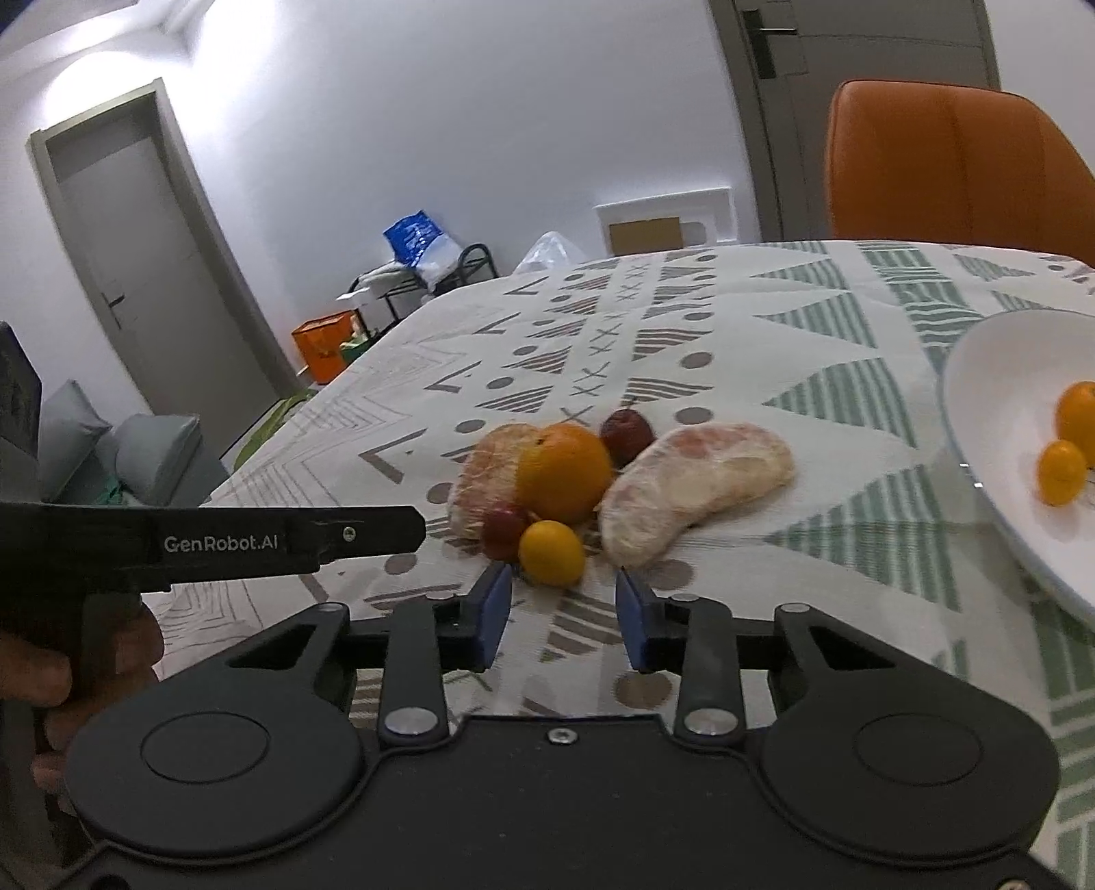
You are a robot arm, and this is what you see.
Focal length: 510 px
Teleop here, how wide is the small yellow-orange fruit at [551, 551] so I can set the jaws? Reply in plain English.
I'd say 1.0 in.

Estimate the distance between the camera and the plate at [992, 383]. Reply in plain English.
Roughly 6.6 in from the viewpoint.

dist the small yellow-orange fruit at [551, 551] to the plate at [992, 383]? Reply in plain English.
I get 8.2 in.

